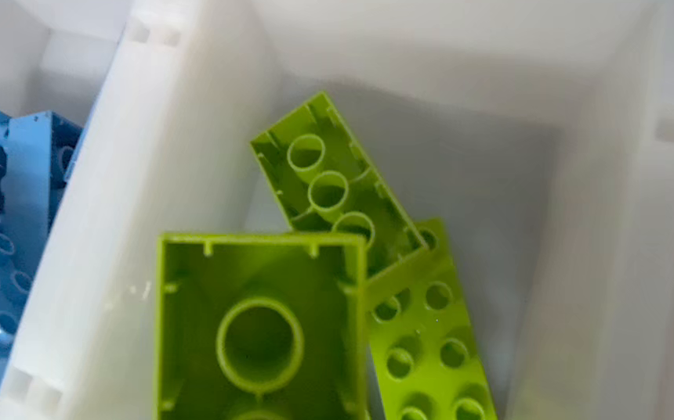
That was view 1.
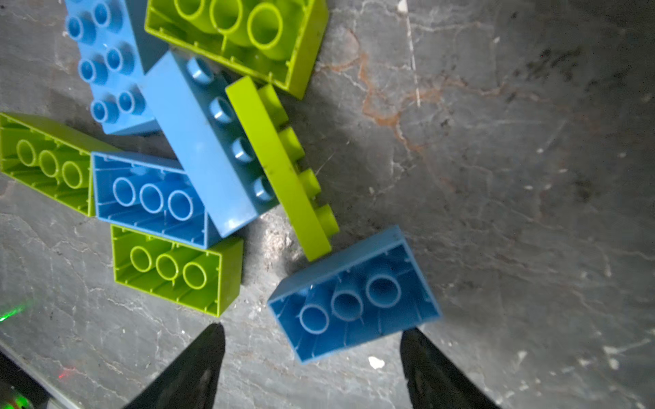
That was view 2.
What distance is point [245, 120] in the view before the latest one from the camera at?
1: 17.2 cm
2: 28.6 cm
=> 1
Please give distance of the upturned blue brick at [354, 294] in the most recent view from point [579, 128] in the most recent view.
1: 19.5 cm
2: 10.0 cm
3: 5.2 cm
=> 2
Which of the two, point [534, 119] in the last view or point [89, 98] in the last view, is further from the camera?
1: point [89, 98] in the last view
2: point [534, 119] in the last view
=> 1
